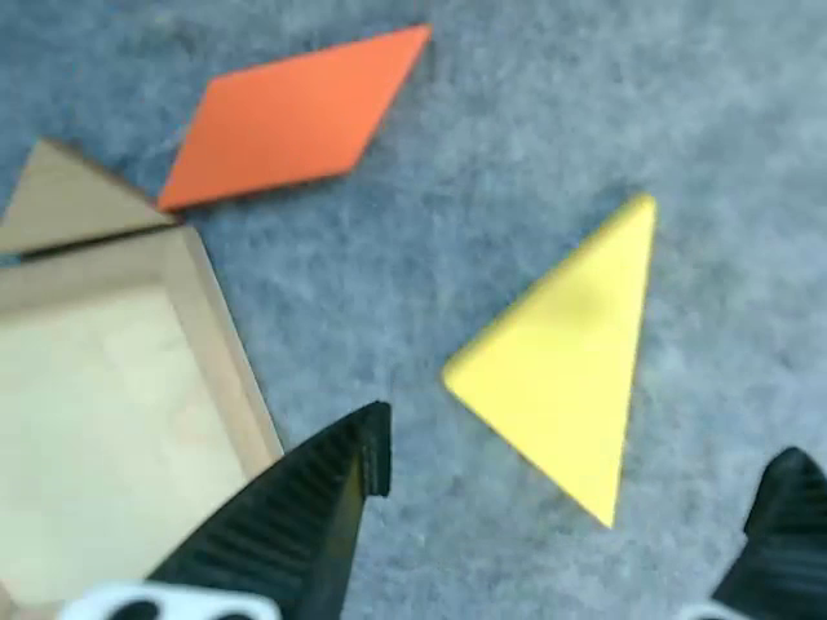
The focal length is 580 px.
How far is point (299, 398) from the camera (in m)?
0.165
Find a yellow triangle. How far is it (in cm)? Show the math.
Pixel: (569, 349)
Opposite edges: (474, 339), (635, 361)
Apparent span = sqrt((635 - 474)**2 + (361 - 339)**2) = 162 px
True span ~ 4.1 cm
Depth = focal length * true span / apparent span = 580 * 4.1 / 162 = 14.7 cm
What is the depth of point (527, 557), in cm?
18.3
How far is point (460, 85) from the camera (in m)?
0.133
